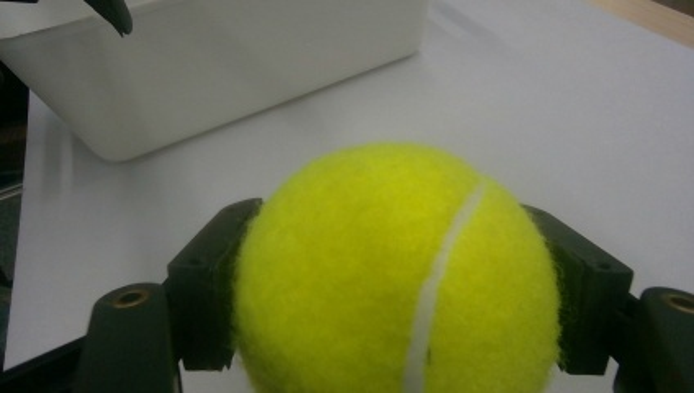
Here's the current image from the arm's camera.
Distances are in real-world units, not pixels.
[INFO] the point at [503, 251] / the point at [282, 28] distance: 8 in
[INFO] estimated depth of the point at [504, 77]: 11 in
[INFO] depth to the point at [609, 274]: 3 in
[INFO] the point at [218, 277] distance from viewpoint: 3 in
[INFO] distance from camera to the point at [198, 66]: 9 in
